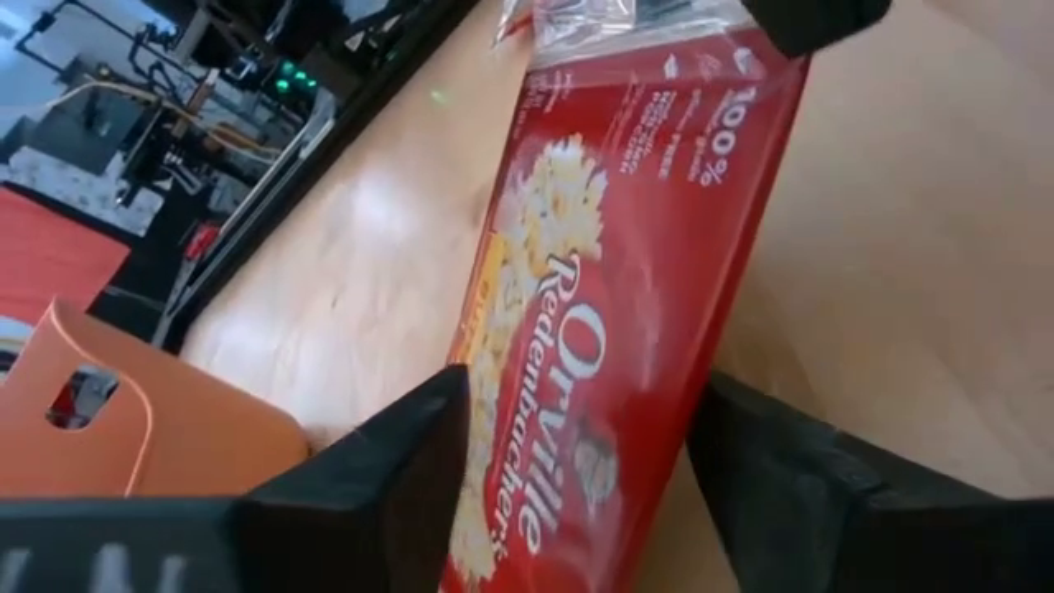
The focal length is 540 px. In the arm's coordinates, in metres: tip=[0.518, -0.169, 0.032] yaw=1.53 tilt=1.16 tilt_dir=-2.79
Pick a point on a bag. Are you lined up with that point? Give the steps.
Bag: at (626, 297)
Where the gripper would land if lowered straight down: (580, 394)
Offset right in the image: about 0.021 m
Offset up in the image: about 0.009 m
Image right, in the arm's axes = (cos(yaw), sin(yaw)) = (cos(1.53), sin(1.53)) = (0.041, 0.999)
Image up, in the arm's axes = (-sin(yaw), cos(yaw)) = (-0.999, 0.041)
Move = offset right * image right + offset up * image up = 0.021 * (0.041, 0.999) + 0.009 * (-0.999, 0.041) = (-0.008, 0.021) m
Target = tip + move = (0.518, -0.169) + (-0.008, 0.021) = (0.510, -0.148) m
Length of the move = sqrt((-0.008)^2 + 0.021^2) = 0.022 m
Lined up (within 0.02 m)? 0.022 >= 0.02, so no
